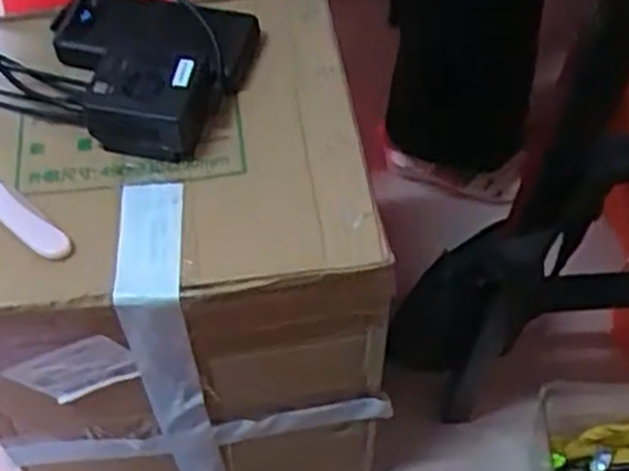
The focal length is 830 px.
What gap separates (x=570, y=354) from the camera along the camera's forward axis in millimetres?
1083

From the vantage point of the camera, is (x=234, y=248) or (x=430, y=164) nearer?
(x=234, y=248)

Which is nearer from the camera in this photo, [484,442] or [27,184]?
[27,184]

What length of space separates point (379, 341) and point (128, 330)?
21.6cm

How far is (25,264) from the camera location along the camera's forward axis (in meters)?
0.546

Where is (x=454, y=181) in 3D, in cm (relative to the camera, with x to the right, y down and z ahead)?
(19.2, -7.3, 114.4)

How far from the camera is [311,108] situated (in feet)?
2.093

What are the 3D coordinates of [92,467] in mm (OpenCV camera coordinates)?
(-214, 223, 782)

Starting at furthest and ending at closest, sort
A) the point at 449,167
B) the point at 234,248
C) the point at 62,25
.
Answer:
the point at 449,167 > the point at 62,25 > the point at 234,248

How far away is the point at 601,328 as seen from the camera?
3.454 ft

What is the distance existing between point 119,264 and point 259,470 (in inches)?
14.47

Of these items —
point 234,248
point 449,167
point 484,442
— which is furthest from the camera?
point 449,167

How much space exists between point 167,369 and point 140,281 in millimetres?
112

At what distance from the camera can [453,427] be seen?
3.299 ft

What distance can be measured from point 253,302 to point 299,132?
5.47 inches

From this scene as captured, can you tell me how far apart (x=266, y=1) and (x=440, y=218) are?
58.2cm

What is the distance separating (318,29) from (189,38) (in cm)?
11.0

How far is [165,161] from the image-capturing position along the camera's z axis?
1.962 feet

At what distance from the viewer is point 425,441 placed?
1012 millimetres

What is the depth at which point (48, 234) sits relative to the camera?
55.6 centimetres

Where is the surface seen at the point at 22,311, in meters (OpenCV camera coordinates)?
(-0.192, 0.050, 0.536)

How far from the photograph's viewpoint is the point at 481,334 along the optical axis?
896mm

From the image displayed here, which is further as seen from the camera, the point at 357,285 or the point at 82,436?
the point at 82,436
